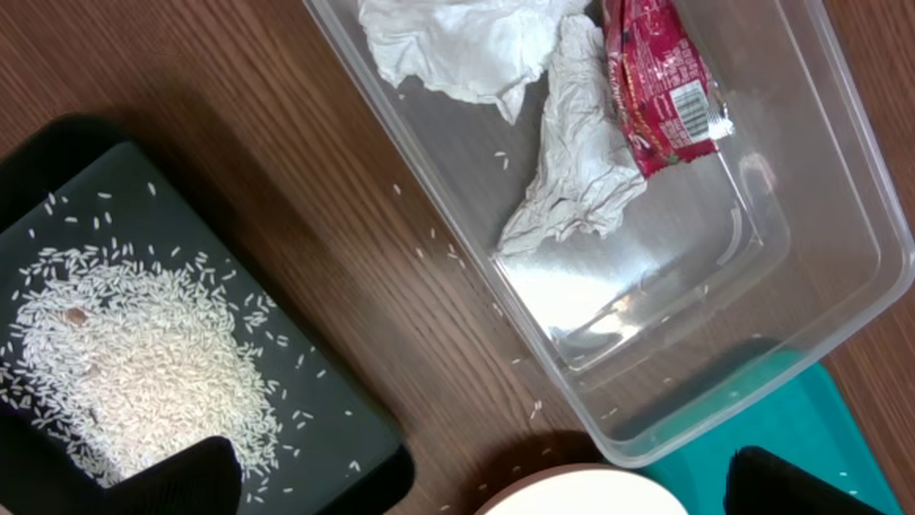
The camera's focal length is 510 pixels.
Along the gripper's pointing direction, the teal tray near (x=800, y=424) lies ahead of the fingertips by 226 mm.
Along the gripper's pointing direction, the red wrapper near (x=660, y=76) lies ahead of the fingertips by 231 mm.
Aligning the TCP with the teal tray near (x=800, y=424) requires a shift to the right.
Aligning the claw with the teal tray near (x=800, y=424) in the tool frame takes 236 mm to the right and 189 mm down.
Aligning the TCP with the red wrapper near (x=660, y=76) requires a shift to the right.
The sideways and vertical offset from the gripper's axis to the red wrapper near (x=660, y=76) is 96 mm to the right and 52 mm up.
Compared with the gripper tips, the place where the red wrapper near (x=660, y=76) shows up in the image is higher.
